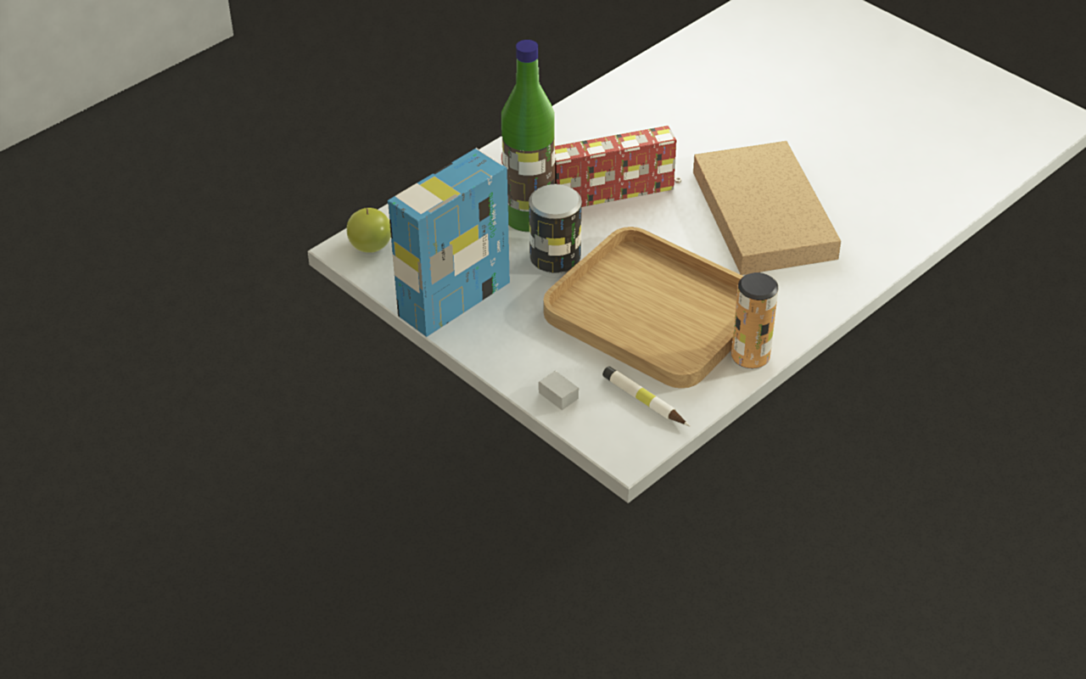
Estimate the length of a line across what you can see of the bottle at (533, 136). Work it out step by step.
True span ≈ 7.4 cm
Edge pixels: (501, 136), (554, 136)
Apparent span = 554 − 501 = 53 px
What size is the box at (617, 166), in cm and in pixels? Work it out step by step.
True span ≈ 18.5 cm
Edge pixels: (555, 178), (675, 156)
Apparent span = √((675 − 555)² + (178 − 156)²) = 122 px
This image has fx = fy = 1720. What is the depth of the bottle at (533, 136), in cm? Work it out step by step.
Depth = focal length × true span / apparent span = 1720 × 7.4 / 53 = 240.2 cm
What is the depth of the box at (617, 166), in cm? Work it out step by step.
Depth = focal length × true span / apparent span = 1720 × 18.5 / 122 = 260.8 cm
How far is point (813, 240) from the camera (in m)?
2.456
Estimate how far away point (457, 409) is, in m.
3.169
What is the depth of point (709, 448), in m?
3.095
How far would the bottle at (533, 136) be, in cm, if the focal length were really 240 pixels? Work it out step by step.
Depth = focal length × true span / apparent span = 240 × 7.4 / 53 = 33.5 cm
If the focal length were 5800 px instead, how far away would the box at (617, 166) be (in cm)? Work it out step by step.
Depth = focal length × true span / apparent span = 5800 × 18.5 / 122 = 879.5 cm
